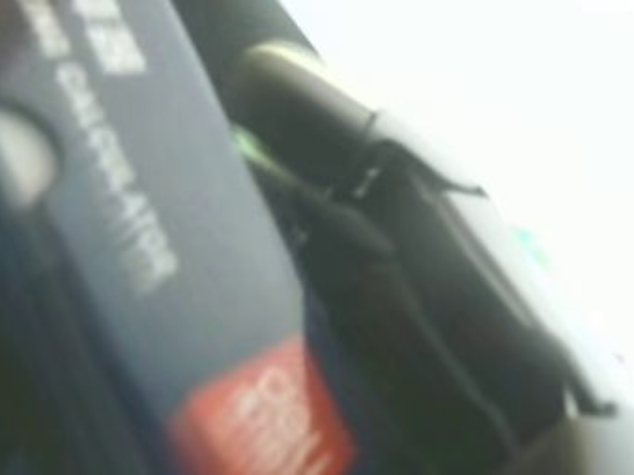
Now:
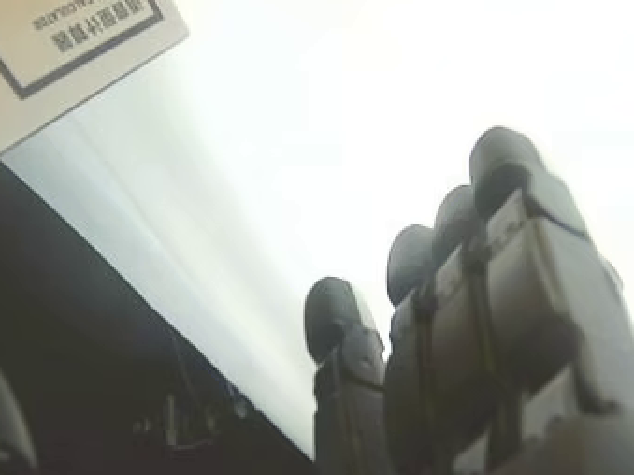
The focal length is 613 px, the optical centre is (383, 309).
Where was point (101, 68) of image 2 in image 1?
out of view
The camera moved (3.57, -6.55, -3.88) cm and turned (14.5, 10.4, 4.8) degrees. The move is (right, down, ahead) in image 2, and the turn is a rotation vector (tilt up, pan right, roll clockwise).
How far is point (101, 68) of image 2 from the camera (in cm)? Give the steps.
In image 1: out of view, so can't triangulate
Depth ≈ 21.2 cm
